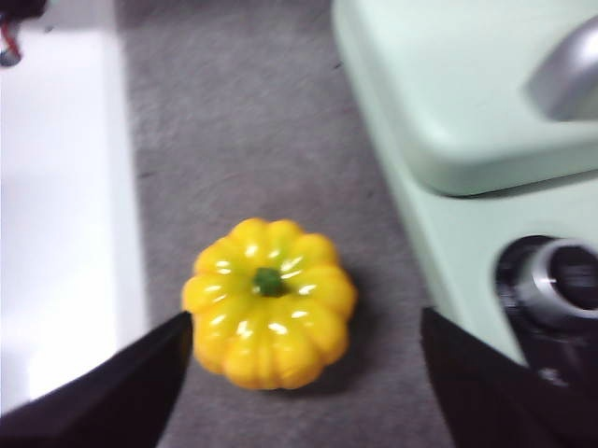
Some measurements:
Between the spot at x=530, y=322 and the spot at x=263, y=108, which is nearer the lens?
The spot at x=530, y=322
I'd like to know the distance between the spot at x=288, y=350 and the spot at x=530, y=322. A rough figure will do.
About 101 mm
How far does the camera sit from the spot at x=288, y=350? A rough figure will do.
About 175 mm
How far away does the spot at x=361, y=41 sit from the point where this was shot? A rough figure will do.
About 229 mm
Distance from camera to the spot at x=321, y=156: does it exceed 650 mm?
No
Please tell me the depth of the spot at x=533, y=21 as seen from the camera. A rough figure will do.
About 207 mm
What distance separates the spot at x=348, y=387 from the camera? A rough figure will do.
About 219 mm
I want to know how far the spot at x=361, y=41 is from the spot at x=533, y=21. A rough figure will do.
About 85 mm
